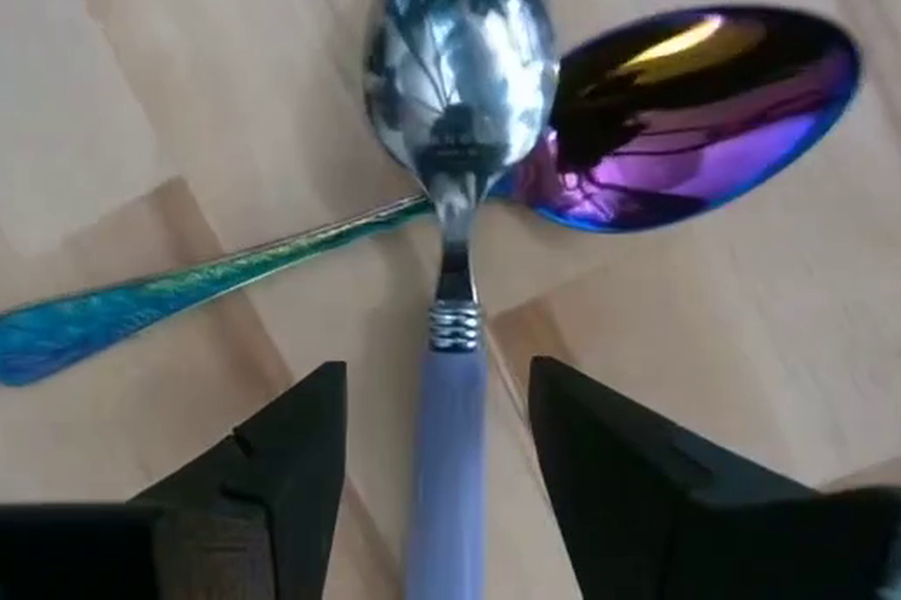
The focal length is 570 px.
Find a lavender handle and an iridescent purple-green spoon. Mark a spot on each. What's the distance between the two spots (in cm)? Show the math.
Lavender handle: at (448, 515), depth ≈ 11.5 cm
Iridescent purple-green spoon: at (708, 91), depth ≈ 9.2 cm
Difference across the image ≈ 8.8 cm
Depth difference = 11.5 - 9.2 = 2.3 cm
Straight-line distance = √(difference across the image² + depth difference²) = √(8.8² + 2.3²) = 9.1 cm
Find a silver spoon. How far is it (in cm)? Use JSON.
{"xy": [459, 79], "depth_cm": 9.4}
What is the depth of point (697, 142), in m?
0.09
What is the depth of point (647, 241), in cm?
10.9
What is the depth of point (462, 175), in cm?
9.8
